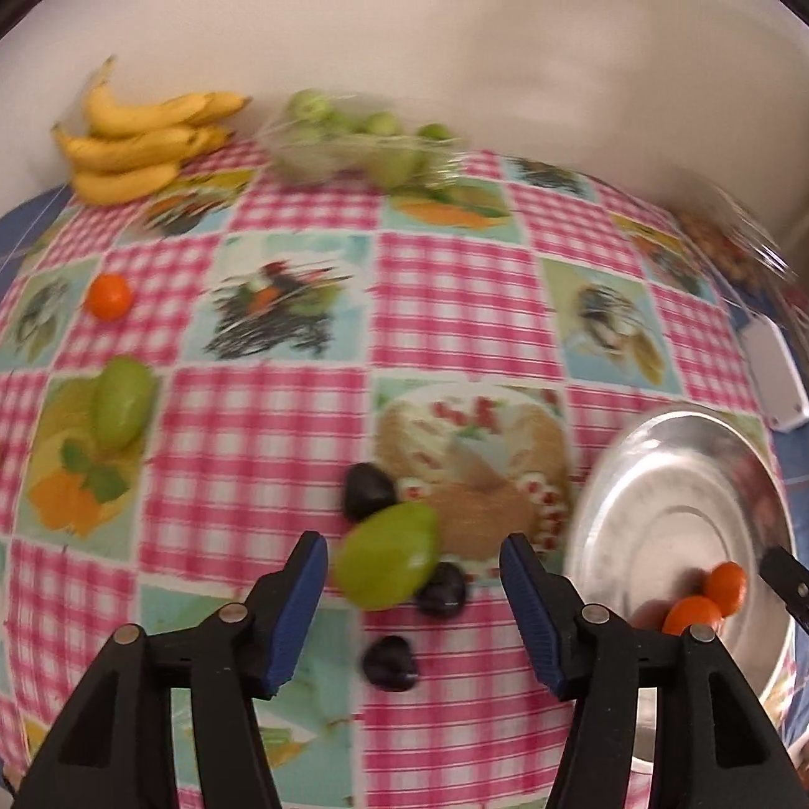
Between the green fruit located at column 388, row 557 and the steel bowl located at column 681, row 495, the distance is 205 millimetres.
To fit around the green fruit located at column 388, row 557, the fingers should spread 36 millimetres.
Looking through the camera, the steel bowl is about 211 millimetres away.
